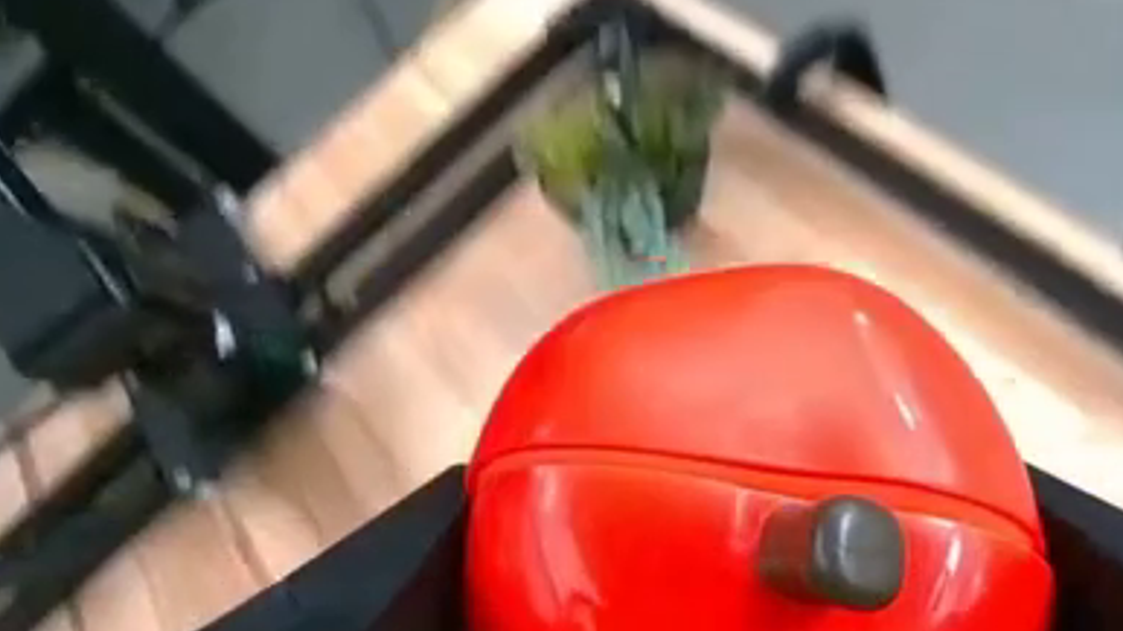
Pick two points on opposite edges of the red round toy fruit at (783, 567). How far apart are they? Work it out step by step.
Real span ≈ 5.1 cm
Opposite edges: (469, 567), (1045, 567)
Span in the image = 1045 - 469 = 576 px
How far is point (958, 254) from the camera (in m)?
0.500
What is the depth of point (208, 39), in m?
2.478
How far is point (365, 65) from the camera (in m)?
2.183
